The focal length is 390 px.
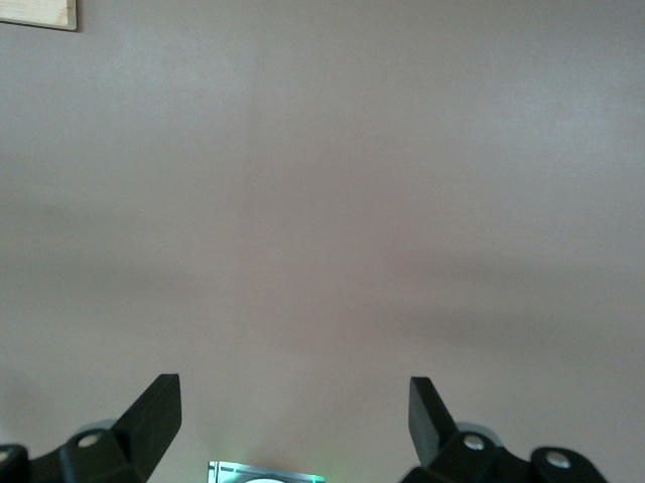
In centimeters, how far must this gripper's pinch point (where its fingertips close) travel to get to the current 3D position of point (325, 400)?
49.2

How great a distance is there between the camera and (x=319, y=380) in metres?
0.61

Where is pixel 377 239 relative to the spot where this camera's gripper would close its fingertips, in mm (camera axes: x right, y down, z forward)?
(84, -64, 385)

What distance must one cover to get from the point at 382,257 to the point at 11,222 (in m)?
0.54

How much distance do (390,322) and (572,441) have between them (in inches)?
14.23

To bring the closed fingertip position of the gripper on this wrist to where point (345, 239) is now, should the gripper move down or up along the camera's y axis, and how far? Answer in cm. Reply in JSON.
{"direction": "up", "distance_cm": 6.4}

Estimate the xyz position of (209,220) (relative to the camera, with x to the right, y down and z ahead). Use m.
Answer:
(-0.164, -0.031, 0.551)

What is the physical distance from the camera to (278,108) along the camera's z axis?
510 millimetres

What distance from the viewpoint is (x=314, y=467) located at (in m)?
0.65

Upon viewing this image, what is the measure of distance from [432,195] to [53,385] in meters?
0.67

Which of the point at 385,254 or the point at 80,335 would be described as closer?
the point at 385,254

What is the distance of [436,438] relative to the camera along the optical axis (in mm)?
114

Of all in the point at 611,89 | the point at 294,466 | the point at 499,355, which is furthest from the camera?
the point at 294,466

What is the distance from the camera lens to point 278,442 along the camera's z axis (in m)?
0.64

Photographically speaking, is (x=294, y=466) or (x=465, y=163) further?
(x=294, y=466)

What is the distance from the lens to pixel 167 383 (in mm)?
138

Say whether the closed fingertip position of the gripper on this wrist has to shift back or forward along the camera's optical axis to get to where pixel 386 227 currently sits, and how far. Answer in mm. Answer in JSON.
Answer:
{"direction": "forward", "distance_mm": 380}

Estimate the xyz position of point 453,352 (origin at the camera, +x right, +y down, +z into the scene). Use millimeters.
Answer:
(193, 166, 587)

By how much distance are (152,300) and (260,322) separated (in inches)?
6.53

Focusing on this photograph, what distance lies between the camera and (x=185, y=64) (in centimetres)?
50.1

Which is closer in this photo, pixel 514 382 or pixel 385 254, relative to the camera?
pixel 385 254

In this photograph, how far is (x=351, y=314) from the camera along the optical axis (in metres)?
0.58

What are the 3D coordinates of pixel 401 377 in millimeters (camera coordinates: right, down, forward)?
(118, 209, 601)

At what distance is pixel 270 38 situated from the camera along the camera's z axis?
48.9 centimetres

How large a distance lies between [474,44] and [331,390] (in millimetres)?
528

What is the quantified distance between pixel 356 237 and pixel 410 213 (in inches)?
3.23

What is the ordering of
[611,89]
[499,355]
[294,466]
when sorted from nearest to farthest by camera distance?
[611,89] → [499,355] → [294,466]
